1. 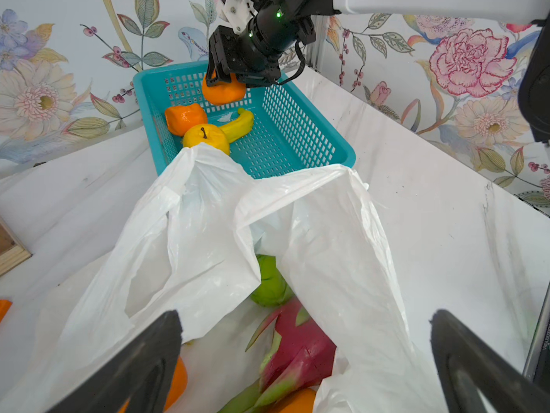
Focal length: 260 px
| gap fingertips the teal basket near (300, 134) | 415 millimeters. |
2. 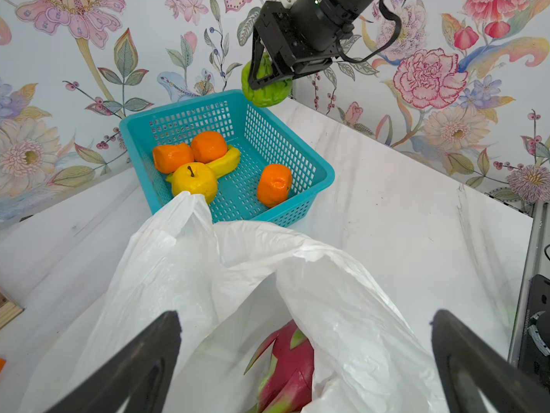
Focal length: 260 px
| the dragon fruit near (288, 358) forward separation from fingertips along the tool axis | 102 millimeters. |
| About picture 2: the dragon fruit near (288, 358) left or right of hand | Left. |
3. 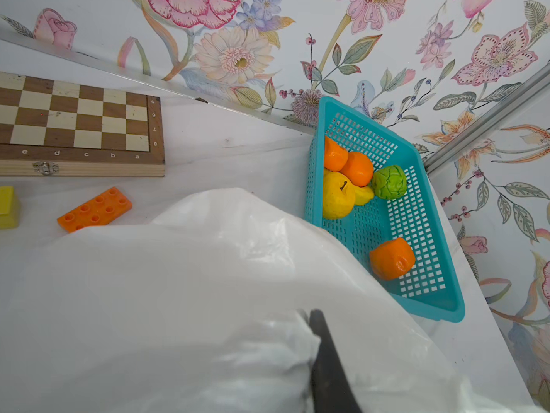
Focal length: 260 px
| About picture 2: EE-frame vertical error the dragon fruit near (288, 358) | Down 189 millimeters. |
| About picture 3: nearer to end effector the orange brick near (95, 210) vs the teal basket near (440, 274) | The orange brick. |
